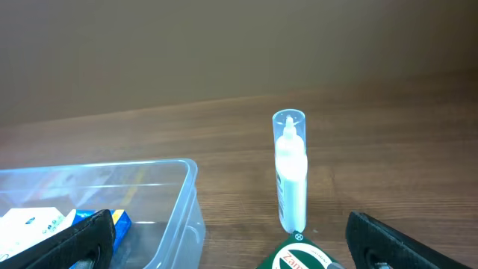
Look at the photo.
(1) Which way to the bottle from the tool tip, left or right?
Solution: right
(2) How much more forward travel do the fingers need to be level with the bottle in metres? Number only.
Solution: 0.11
(3) how far in front of the tool tip is the container at pixel column 146, row 187, along the approach
[metres] Number only.
Solution: 0.17
(4) Lateral offset direction of the container at pixel column 146, row 187 relative to the TCP: left or right?
Solution: left
